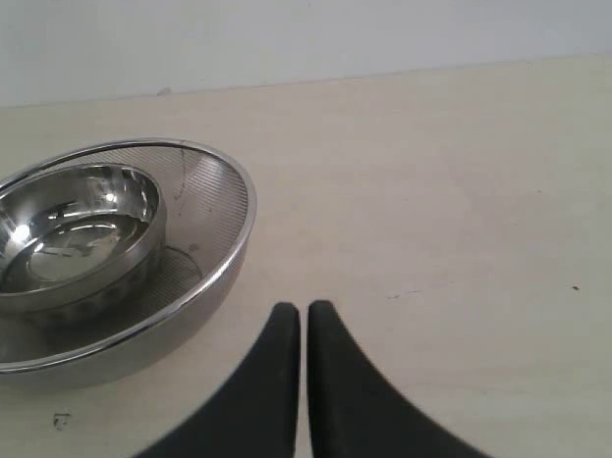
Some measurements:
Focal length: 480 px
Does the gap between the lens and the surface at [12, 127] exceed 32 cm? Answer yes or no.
Yes
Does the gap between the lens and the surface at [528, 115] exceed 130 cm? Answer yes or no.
No
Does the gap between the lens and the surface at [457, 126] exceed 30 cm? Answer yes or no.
Yes
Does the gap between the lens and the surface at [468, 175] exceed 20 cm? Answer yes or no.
Yes
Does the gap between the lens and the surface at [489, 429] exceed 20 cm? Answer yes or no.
Yes
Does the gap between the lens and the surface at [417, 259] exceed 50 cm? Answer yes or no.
No
